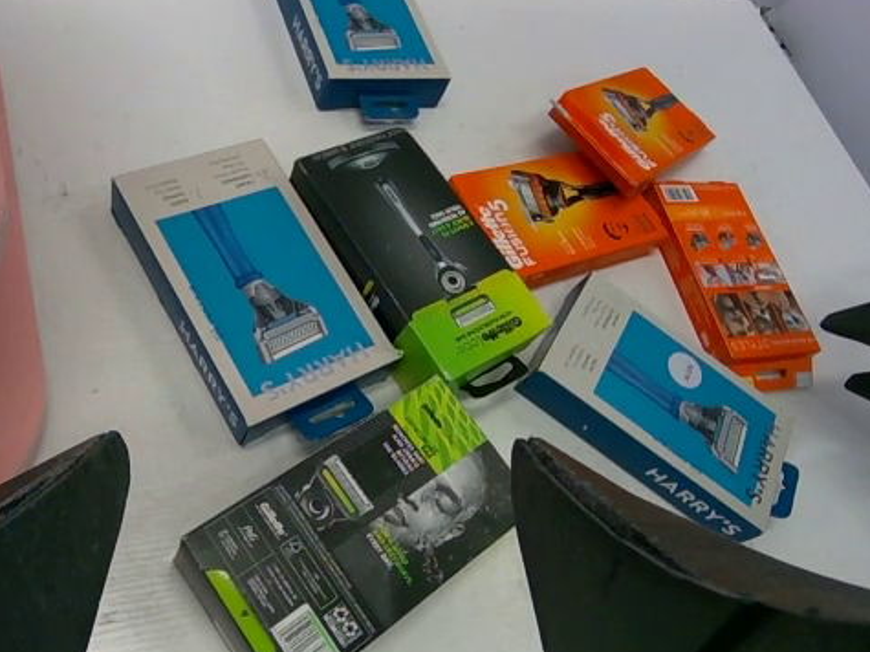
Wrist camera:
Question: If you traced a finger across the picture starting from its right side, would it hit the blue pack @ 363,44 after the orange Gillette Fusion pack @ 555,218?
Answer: yes

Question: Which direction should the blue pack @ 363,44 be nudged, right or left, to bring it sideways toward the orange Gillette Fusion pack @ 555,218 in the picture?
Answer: right

